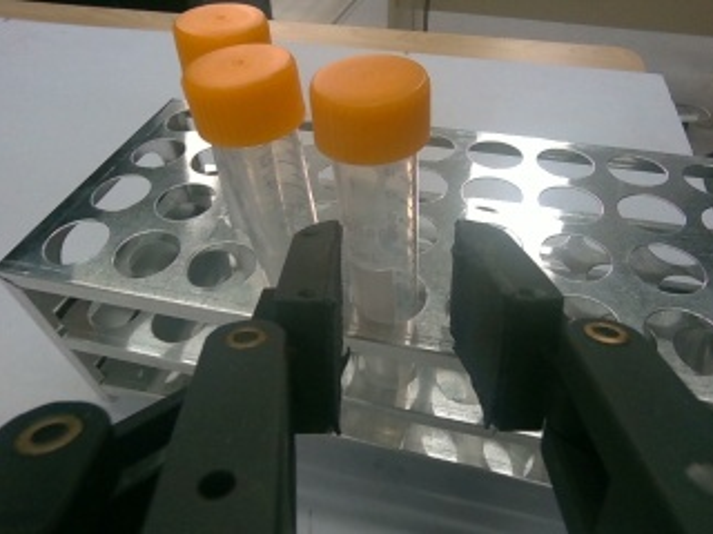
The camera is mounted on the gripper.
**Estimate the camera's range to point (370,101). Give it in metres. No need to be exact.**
~0.08 metres

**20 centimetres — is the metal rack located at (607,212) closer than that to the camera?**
yes

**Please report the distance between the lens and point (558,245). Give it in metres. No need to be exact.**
~0.13 metres

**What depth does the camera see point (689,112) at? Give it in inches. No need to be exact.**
~64 inches

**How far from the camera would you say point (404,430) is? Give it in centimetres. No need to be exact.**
~16 centimetres

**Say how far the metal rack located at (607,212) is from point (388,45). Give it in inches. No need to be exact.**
~14 inches

